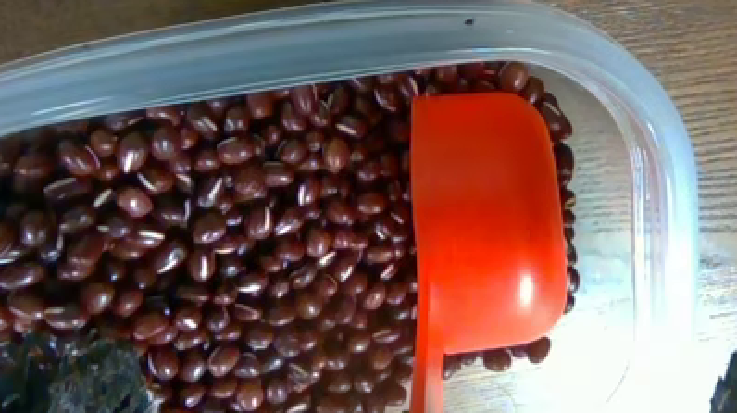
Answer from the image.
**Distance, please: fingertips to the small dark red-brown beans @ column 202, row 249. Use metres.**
Estimated at 0.063 m.

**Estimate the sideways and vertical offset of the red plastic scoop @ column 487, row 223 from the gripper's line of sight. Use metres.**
0.010 m right and 0.007 m up in the end effector's frame.

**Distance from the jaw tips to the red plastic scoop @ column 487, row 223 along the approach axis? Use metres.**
0.035 m.

